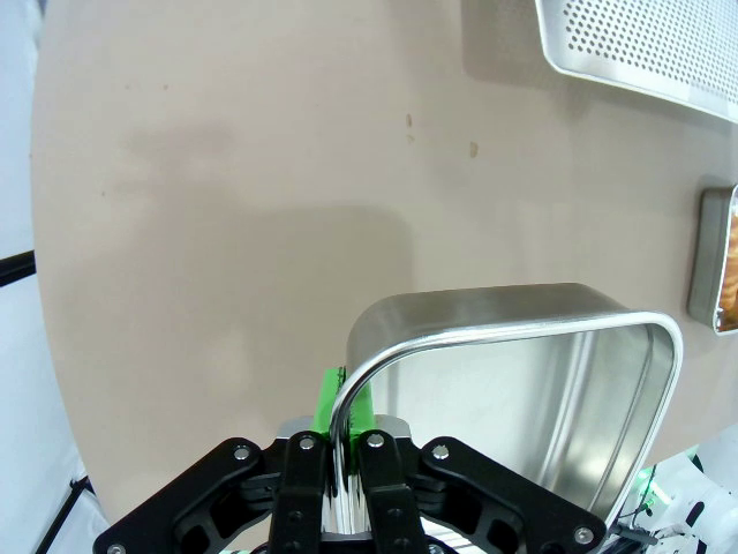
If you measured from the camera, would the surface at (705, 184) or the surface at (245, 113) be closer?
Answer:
Comparing the surface at (705, 184) and the surface at (245, 113), the smaller distance from the camera belongs to the surface at (245, 113).
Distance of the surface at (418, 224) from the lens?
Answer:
The surface at (418, 224) is at a depth of 12.9 inches.
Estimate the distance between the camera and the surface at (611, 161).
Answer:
The surface at (611, 161) appears at a camera distance of 13.8 inches.
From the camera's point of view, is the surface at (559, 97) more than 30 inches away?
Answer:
nope
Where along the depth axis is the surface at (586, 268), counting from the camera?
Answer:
The estimated depth of the surface at (586, 268) from the camera is 14.6 inches.
